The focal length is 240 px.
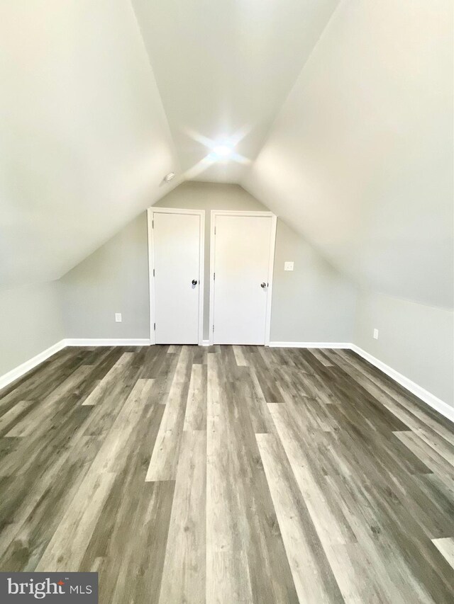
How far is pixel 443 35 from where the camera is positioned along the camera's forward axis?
765 millimetres

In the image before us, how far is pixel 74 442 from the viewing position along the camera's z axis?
1.68 m

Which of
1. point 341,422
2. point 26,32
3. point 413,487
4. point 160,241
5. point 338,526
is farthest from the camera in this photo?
point 160,241

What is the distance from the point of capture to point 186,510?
4.12 feet

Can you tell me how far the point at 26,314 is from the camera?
8.80ft

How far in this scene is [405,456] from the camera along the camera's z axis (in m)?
1.66

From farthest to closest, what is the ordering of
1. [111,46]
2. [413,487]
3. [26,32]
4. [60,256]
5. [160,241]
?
[160,241]
[60,256]
[413,487]
[111,46]
[26,32]

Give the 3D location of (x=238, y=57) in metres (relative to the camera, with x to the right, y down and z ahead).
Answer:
(0.06, -1.17, 1.16)

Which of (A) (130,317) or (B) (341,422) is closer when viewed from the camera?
(B) (341,422)

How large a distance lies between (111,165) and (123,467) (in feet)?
6.42

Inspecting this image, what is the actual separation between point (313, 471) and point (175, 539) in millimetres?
868

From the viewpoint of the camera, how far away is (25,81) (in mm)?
865

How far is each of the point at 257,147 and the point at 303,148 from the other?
0.58 m

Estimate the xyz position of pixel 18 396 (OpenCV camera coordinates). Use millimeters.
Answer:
(-1885, 858, 2191)

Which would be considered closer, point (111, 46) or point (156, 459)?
point (111, 46)

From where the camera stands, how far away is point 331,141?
4.67ft

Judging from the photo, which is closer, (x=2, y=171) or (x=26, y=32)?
(x=26, y=32)

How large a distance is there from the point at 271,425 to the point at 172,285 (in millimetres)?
2224

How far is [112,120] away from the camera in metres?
1.30

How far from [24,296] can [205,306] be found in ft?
6.83

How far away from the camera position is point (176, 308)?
11.4 ft

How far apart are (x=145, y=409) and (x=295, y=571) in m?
1.45

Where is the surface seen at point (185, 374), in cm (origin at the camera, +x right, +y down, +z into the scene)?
(-46, 80, 270)
